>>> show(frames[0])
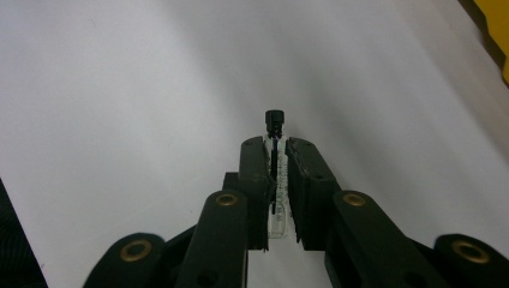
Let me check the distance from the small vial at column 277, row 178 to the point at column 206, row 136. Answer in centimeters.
6.3 cm
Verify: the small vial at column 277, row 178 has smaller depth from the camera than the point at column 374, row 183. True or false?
true
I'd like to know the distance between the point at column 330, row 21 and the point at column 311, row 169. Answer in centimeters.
11.1 cm
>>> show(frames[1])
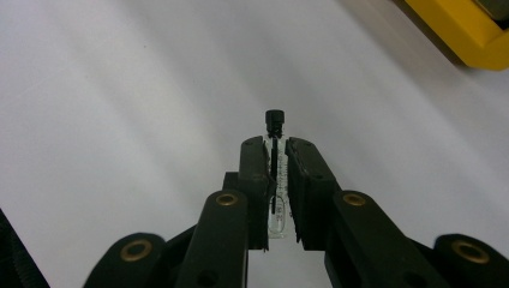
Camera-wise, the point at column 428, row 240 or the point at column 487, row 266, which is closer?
the point at column 487, row 266
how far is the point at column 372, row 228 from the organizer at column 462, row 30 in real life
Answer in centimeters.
14.8 cm
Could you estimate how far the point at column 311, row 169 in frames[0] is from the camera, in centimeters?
8.1 cm
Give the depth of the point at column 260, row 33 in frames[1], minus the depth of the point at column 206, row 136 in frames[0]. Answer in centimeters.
2.6 cm
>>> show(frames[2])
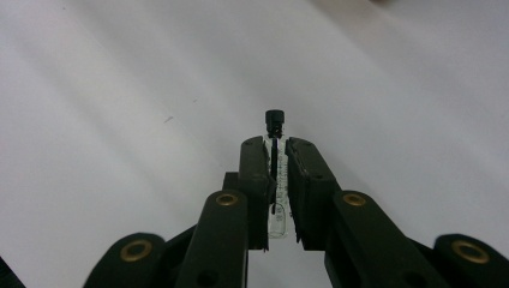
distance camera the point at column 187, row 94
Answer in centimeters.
16.2 cm
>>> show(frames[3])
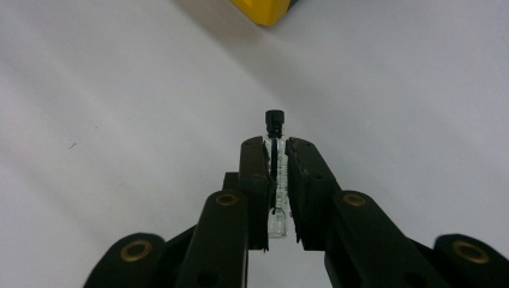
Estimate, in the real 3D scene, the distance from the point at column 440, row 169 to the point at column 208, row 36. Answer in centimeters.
19.2 cm
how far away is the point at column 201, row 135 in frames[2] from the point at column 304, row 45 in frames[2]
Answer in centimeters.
8.6 cm
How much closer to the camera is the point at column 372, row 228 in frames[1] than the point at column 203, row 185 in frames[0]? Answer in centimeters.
7.8 cm
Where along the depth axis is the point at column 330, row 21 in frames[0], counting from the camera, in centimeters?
15.3 cm
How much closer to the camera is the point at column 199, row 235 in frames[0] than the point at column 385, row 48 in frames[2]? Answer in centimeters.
10.8 cm
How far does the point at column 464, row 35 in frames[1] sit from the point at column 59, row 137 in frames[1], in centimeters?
24.2 cm
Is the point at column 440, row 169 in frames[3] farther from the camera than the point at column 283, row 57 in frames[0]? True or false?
true
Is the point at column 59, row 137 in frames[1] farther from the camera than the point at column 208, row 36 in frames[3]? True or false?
false
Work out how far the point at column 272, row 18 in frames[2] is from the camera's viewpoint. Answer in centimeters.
17.0 cm
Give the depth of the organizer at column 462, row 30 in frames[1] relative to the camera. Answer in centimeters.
14.4 cm
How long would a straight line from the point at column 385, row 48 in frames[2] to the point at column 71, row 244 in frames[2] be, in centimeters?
22.4 cm
